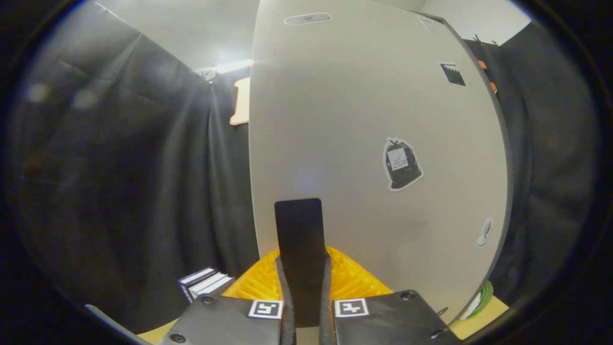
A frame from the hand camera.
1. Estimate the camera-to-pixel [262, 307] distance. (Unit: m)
It's roughly 0.064 m from the lens.
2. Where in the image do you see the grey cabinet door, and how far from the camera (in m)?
[351, 123], 0.166 m
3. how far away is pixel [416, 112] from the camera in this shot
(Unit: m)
It's 0.163 m away.
